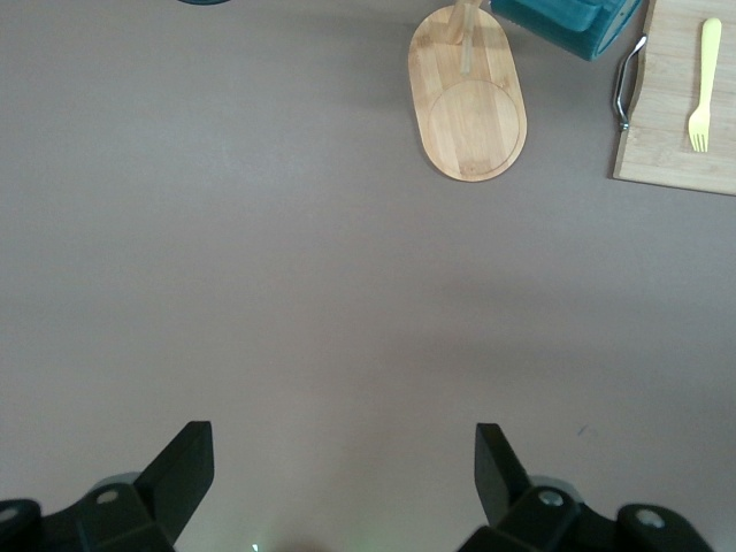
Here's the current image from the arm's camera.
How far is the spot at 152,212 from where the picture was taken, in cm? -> 59.7 centimetres
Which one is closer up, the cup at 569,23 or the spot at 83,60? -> the cup at 569,23
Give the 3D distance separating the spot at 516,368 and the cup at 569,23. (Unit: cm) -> 44.4 centimetres
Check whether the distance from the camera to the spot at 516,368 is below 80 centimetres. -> yes
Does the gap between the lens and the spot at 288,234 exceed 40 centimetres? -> yes
